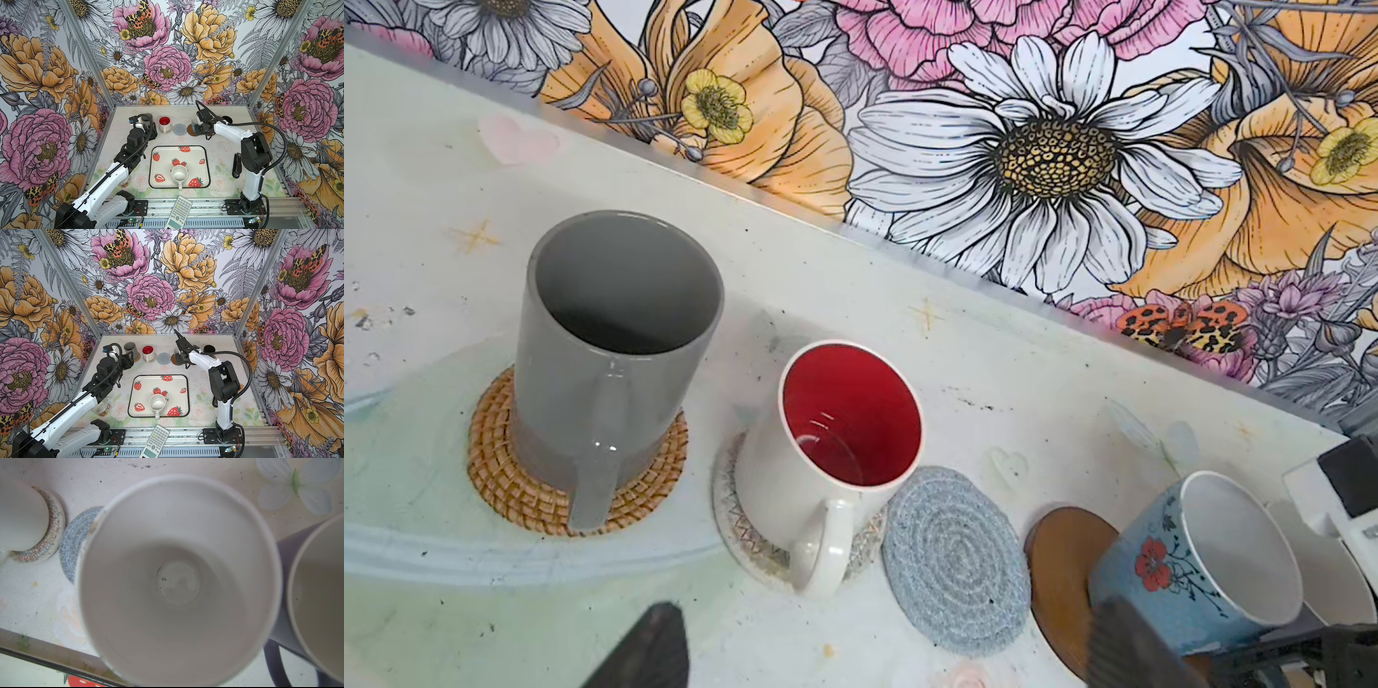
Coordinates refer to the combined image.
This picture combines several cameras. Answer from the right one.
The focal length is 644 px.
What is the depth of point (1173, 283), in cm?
66.6
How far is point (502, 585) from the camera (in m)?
0.292
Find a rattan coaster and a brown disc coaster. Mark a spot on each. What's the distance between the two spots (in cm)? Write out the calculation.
Rattan coaster: at (504, 475), depth ≈ 31.6 cm
Brown disc coaster: at (1061, 574), depth ≈ 42.7 cm
Difference in the image plane ≈ 31.7 cm
Depth difference = 42.7 - 31.6 = 11.1 cm
Distance = √(difference in the image plane² + depth difference²) = √(31.7² + 11.1²) = 33.6 cm
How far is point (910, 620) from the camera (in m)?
0.370
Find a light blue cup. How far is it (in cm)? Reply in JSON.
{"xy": [1190, 574], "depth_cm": 34.4}
